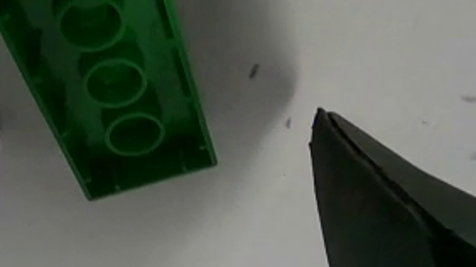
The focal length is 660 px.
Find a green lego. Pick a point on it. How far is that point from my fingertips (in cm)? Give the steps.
Where the fingertips would meet: at (151, 122), depth ≈ 14.9 cm
Green lego: at (80, 0), depth ≈ 11.9 cm
Forward = object depth − fingertip depth = 11.9 − 14.9 = -3.0 cm
Right of the fingertips ≈ -1.2 cm
Down from the fingertips ≈ -2.5 cm
Total distance = √(forward² + right² + down²) = √((-3.0)² + (-1.2)² + (-2.5)²) = 4.1 cm
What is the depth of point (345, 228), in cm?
11.7
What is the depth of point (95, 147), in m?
0.151
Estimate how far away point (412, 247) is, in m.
0.084
